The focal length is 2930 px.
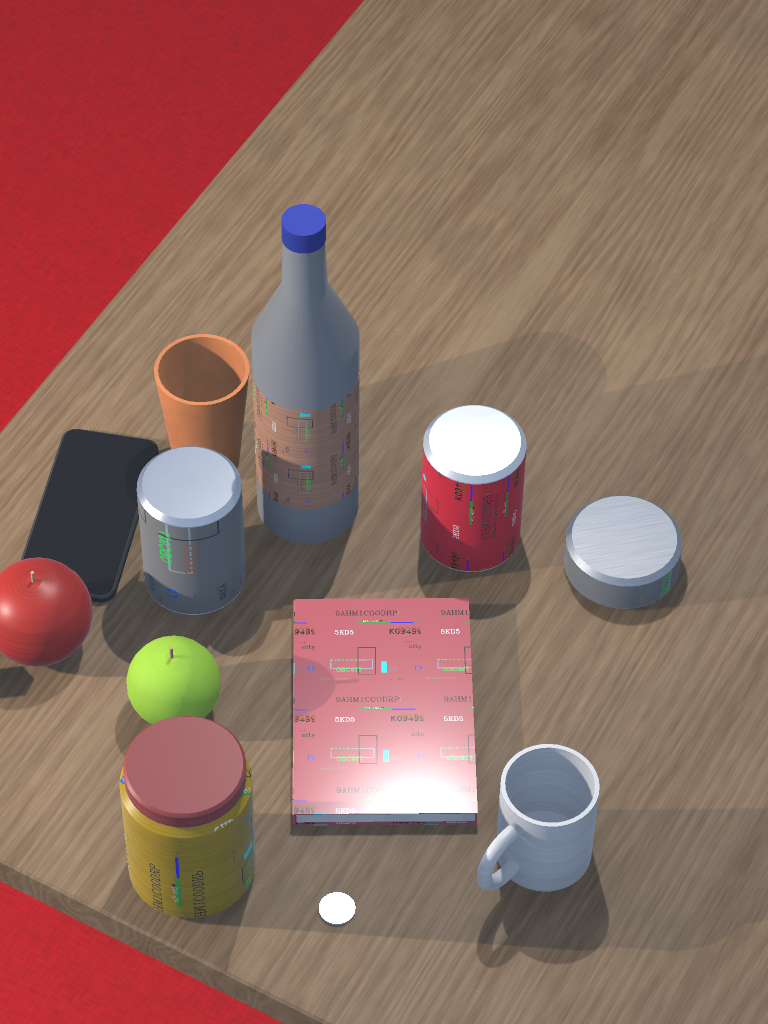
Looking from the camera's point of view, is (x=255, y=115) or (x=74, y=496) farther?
(x=255, y=115)

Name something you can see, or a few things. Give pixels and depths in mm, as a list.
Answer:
- cup (204, 393): 2198 mm
- mug (543, 820): 2014 mm

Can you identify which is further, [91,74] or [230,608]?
[91,74]

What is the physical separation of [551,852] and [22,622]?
406mm

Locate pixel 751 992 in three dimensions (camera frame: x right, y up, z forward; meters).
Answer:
(0.243, -0.318, 1.936)

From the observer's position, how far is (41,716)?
206.9cm

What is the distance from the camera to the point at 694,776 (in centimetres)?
204.3

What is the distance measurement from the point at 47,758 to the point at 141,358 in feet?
1.244

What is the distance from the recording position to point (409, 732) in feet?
6.715

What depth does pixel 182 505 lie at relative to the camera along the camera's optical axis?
6.726ft

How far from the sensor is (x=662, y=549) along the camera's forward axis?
2.125 m

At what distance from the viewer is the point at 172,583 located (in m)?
2.097

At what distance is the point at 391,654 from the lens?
2089mm

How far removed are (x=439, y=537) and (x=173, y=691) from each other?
241 millimetres

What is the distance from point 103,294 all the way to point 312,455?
1.181 metres

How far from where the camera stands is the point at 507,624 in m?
2.125

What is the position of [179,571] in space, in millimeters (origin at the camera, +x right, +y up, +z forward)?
(-146, -42, 2084)

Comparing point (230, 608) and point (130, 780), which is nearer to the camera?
point (130, 780)
